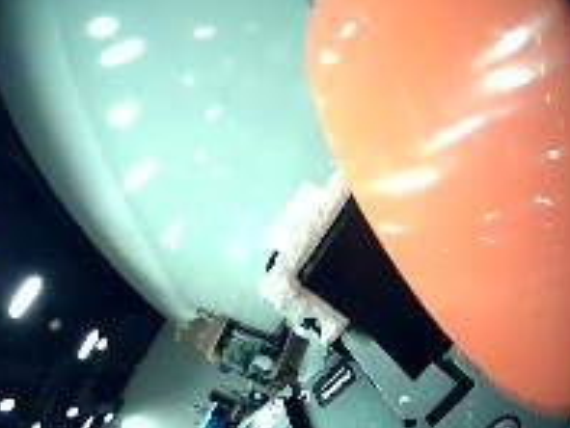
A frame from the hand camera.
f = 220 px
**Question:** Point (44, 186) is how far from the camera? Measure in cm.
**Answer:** It's 181 cm away.

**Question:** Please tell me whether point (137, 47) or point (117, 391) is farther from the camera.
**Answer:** Point (117, 391) is deeper.

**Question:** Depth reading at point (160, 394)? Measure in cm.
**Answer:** Somewhere near 384 cm.

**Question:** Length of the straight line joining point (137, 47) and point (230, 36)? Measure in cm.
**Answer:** I'd say 36 cm.

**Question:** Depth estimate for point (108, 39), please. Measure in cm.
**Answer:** 49 cm from the camera.

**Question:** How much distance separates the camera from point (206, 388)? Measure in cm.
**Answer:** It's 418 cm away.

